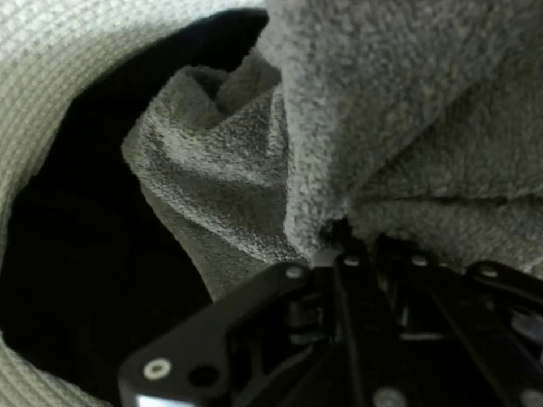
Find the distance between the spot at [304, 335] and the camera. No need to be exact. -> 0.12 m.
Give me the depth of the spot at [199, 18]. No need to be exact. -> 0.26 m.
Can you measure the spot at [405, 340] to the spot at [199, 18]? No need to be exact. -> 0.23 m.
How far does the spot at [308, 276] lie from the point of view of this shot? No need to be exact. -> 0.12 m.
